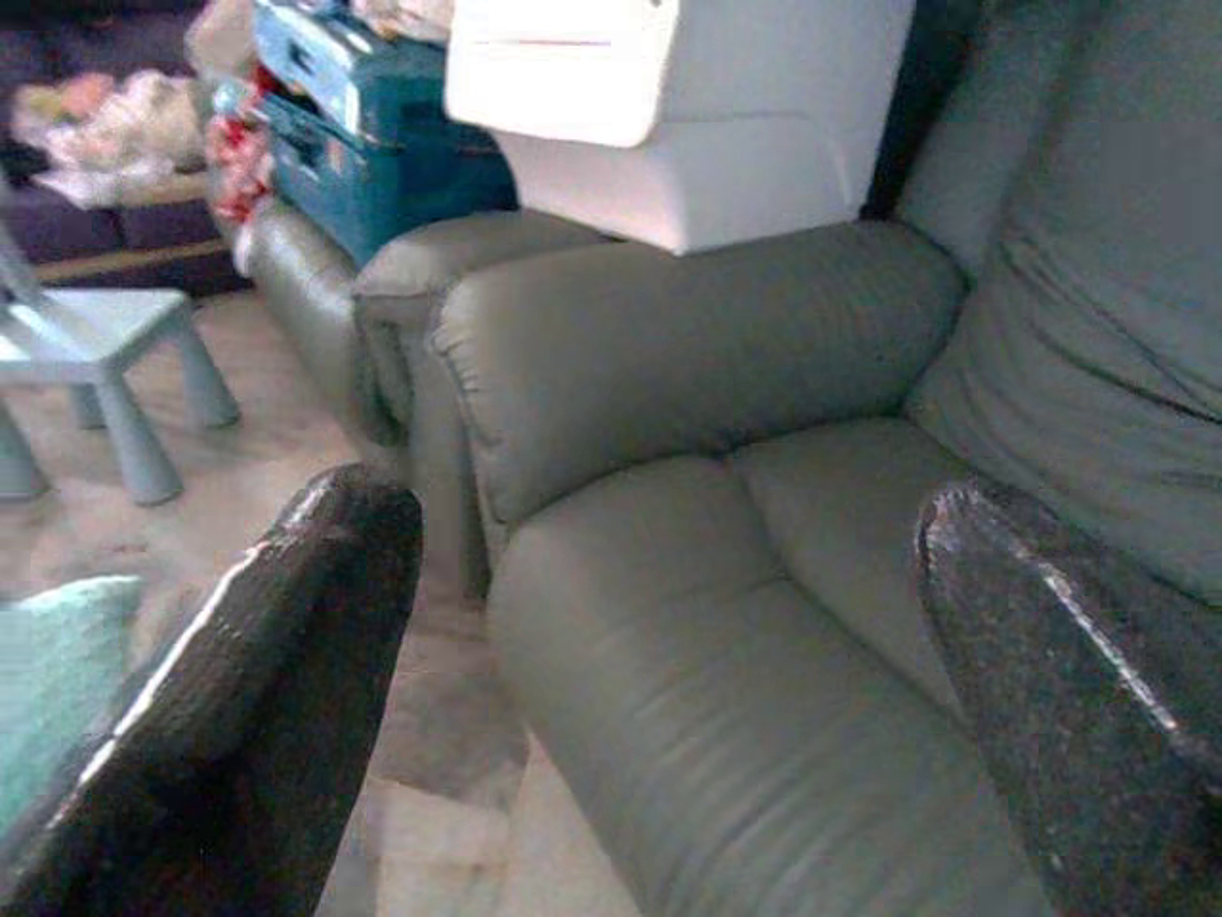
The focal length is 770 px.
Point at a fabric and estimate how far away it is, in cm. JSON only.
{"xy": [753, 765], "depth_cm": 45.9}
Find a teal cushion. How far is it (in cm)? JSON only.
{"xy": [65, 635], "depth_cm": 60.3}
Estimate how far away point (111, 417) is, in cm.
119.4
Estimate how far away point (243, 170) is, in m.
1.288
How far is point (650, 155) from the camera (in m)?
0.657
